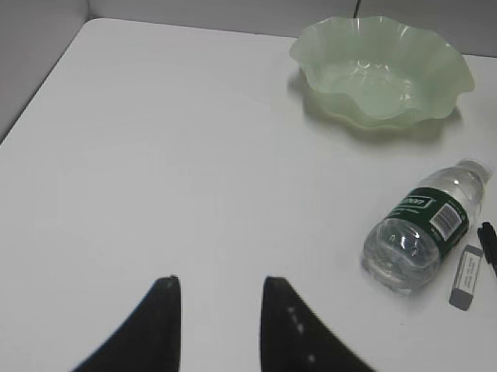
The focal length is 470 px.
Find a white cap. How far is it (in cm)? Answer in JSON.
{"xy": [474, 166], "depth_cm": 50.4}
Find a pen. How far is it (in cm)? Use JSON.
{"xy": [493, 253], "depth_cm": 43.4}
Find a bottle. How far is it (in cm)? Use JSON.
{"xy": [407, 246], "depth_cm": 38.5}
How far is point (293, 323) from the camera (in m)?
0.09
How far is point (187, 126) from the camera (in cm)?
55.1
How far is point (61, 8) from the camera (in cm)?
62.0
